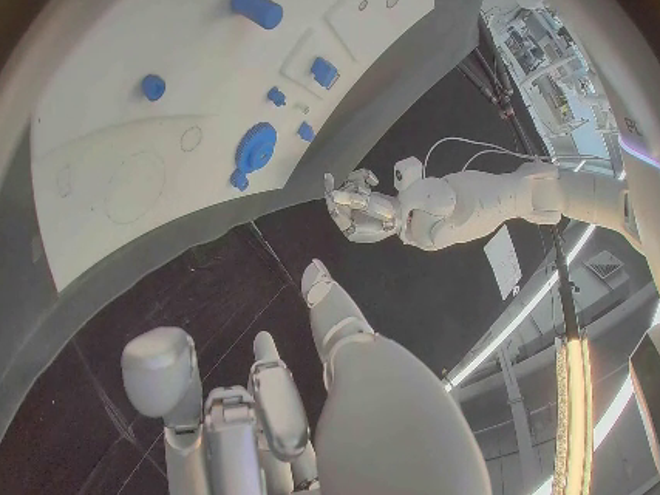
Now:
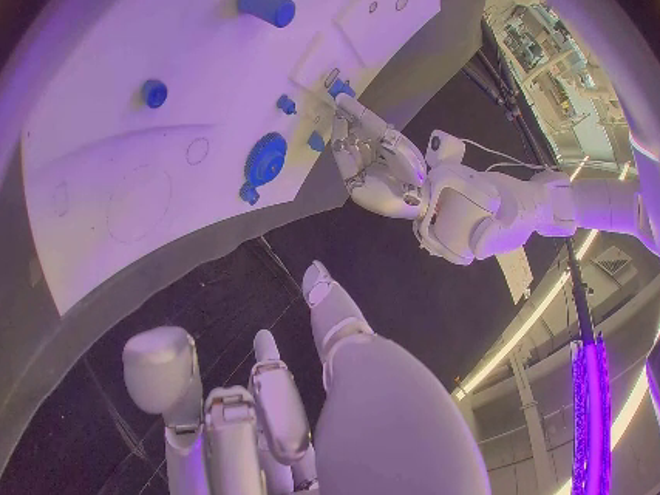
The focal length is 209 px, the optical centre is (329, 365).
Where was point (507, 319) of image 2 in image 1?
[495, 314]
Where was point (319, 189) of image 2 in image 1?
[309, 178]
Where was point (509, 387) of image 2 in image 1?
[496, 382]
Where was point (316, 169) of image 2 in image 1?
[305, 158]
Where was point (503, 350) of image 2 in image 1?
[491, 345]
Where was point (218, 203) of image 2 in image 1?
[210, 188]
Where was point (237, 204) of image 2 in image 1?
[227, 190]
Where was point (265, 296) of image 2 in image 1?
[254, 282]
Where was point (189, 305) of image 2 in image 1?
[179, 289]
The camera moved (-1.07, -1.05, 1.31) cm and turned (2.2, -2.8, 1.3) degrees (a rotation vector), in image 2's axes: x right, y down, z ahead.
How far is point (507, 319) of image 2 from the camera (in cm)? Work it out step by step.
Same point in image 1: (495, 314)
Lens distortion: too large to triangulate
Depth: about 96.9 cm
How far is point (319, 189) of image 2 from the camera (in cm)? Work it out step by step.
Same point in image 1: (309, 178)
Lens distortion: too large to triangulate
Depth: about 43.7 cm
